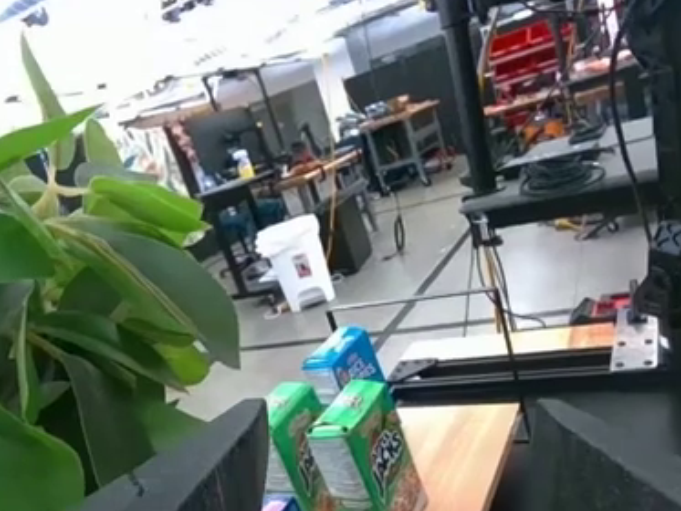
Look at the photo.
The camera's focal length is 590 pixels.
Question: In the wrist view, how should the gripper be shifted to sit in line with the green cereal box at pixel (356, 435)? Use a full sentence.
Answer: Pointing the fingers straight at the green cereal box at pixel (356, 435) calls for a shift of 0.5 centimeters to the left and 17.9 centimeters down.

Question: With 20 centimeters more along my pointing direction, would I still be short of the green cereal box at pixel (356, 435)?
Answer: Yes.

